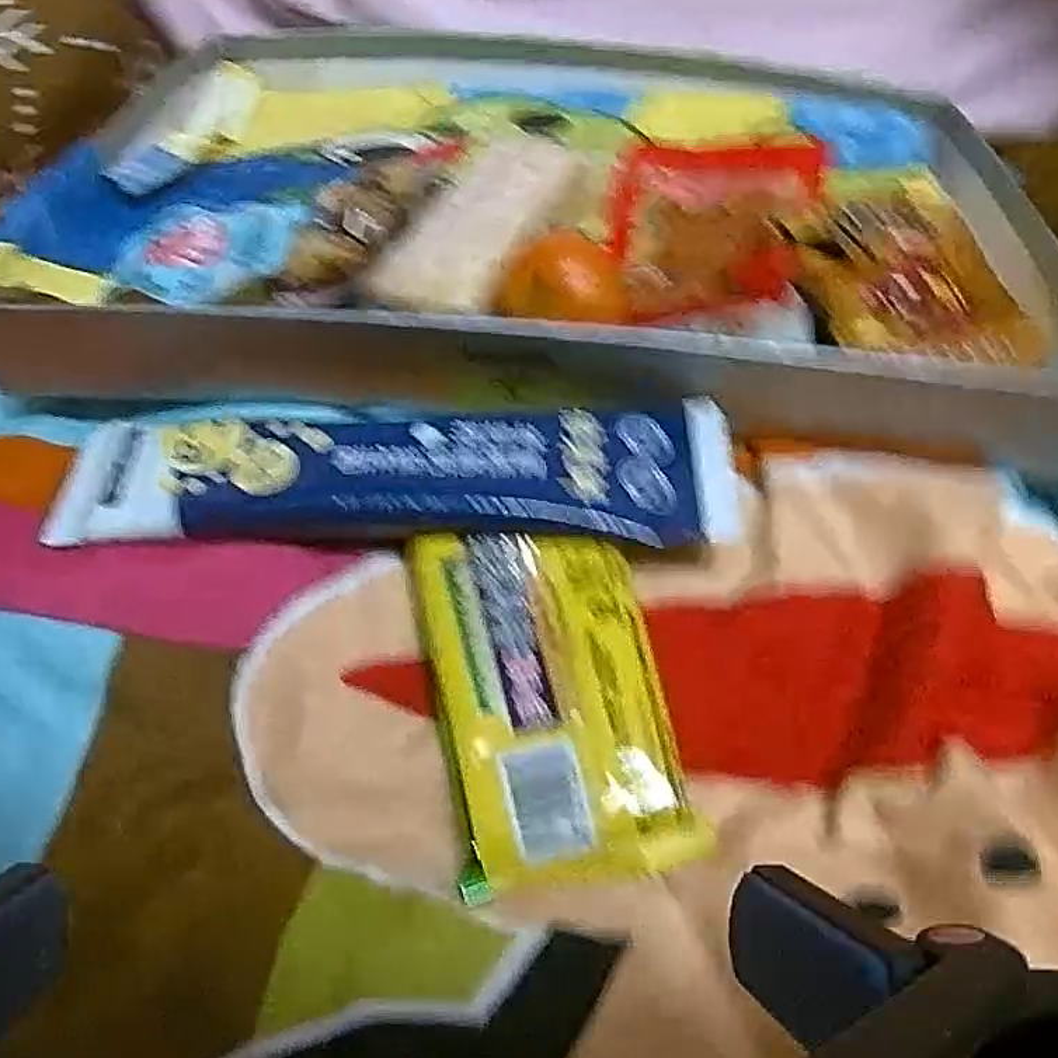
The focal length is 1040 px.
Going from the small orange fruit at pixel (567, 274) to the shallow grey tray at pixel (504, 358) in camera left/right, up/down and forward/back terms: 1.8 cm to the left, 2.5 cm down and 0.2 cm back.
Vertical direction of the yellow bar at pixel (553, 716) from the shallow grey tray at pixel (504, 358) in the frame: down
